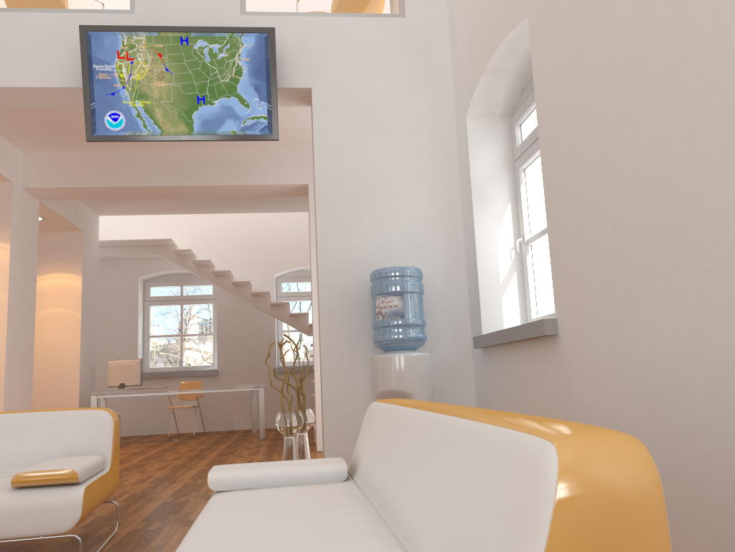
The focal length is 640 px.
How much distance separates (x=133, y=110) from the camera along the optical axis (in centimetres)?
465

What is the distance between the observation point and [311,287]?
715cm

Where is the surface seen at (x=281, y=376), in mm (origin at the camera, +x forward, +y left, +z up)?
(10829, 1471, -1716)

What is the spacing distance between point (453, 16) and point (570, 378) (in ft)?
10.5

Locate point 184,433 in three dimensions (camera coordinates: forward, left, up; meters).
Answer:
(10.52, 3.02, -2.59)

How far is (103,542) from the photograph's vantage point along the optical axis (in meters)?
3.19

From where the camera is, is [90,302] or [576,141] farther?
[90,302]

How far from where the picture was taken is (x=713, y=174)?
6.37 feet

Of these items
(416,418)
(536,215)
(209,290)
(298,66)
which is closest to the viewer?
(416,418)

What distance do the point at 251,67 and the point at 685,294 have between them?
11.8 ft

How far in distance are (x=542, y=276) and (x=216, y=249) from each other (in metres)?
7.59

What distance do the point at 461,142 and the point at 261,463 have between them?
3108 millimetres

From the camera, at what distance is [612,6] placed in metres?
2.52

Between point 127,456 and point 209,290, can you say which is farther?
point 209,290

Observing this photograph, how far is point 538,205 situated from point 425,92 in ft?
4.20

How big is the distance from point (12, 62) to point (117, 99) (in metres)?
0.88

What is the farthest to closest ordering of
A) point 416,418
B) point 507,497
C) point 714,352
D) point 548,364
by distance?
point 548,364, point 714,352, point 416,418, point 507,497

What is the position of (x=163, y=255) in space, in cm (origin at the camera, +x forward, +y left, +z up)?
(1029, 330, 33)

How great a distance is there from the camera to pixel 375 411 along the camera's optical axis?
2.51m

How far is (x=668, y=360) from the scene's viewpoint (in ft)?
7.24

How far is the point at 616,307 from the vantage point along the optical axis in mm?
2552

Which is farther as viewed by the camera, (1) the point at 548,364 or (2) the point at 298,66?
(2) the point at 298,66

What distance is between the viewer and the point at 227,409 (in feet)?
35.0
